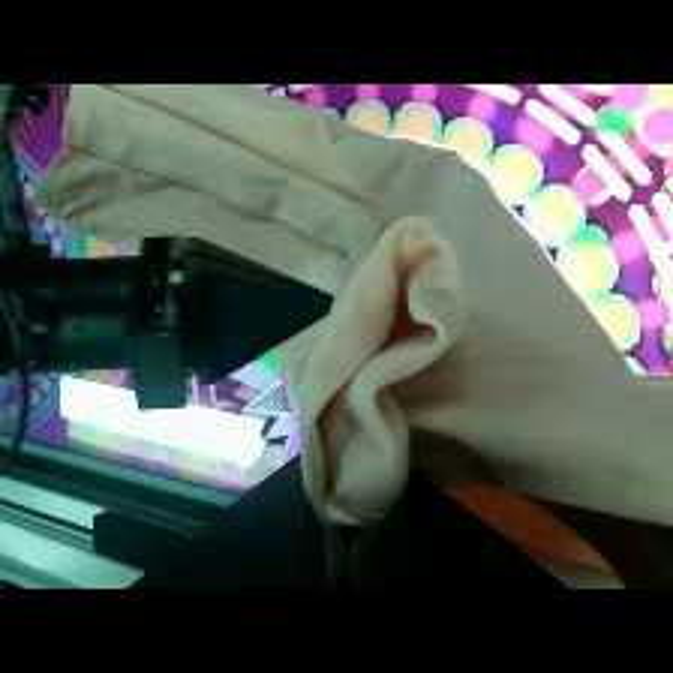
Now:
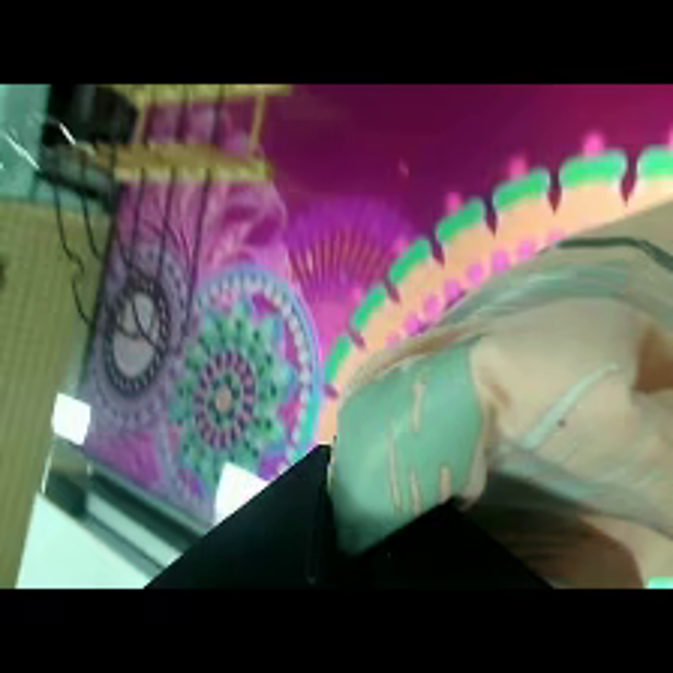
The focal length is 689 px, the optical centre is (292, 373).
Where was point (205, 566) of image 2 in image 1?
on the gripper
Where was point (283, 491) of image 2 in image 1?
on the gripper
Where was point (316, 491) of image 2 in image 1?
on the gripper
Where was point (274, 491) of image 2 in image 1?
on the gripper
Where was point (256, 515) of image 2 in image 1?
on the gripper
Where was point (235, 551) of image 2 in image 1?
on the gripper
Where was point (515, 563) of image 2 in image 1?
on the gripper
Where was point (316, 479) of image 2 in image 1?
on the gripper
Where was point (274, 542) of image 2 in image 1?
on the gripper
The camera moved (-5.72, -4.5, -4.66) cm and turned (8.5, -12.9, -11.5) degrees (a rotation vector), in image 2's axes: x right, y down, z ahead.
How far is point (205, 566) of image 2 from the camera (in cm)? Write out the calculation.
Match in image 1: it moves with the camera, so can't triangulate
Depth ≈ 10.3 cm
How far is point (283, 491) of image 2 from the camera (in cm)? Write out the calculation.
Match in image 1: it moves with the camera, so can't triangulate
Depth ≈ 13.3 cm
